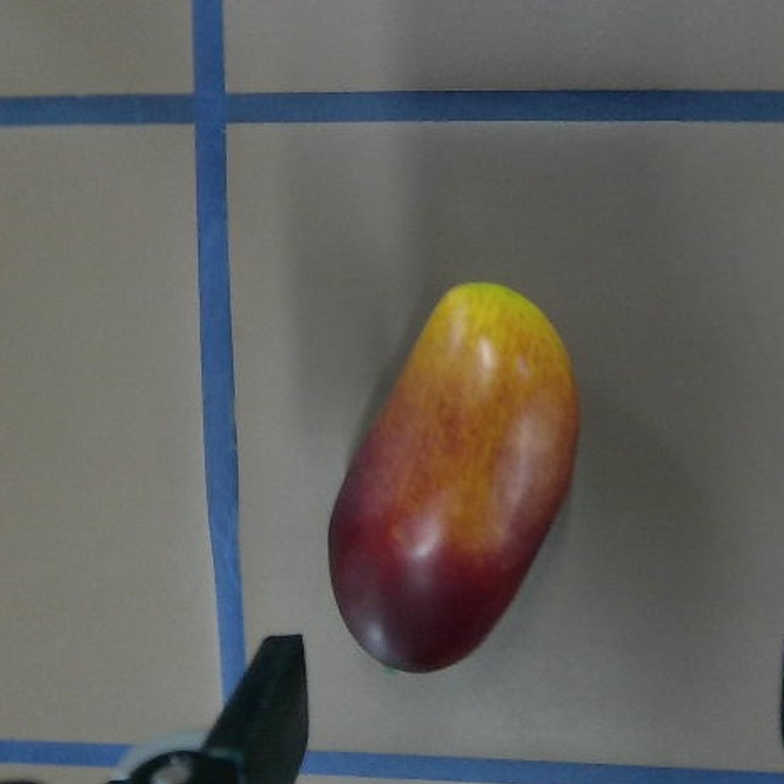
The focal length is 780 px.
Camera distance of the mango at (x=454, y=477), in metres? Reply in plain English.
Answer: The mango at (x=454, y=477) has a depth from the camera of 0.23 metres.
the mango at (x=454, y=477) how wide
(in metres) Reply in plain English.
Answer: The mango at (x=454, y=477) has a width of 0.07 metres.
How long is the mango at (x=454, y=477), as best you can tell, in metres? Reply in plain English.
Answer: Tip to tip, the mango at (x=454, y=477) measures about 0.12 metres.
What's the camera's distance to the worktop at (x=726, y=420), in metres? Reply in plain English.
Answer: Looking through the camera, the worktop at (x=726, y=420) is about 0.27 metres away.
